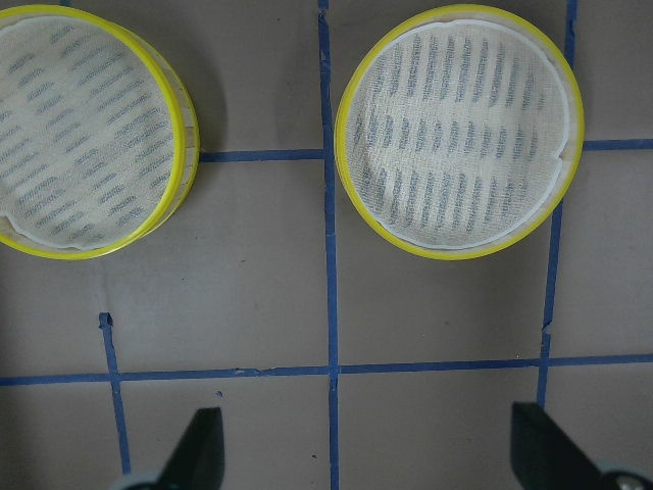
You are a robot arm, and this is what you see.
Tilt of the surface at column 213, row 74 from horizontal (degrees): 0 degrees
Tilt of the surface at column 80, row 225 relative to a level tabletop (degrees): 14 degrees
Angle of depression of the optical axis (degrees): 77 degrees
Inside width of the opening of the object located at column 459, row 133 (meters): 0.22 m
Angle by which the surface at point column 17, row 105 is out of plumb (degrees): 79 degrees
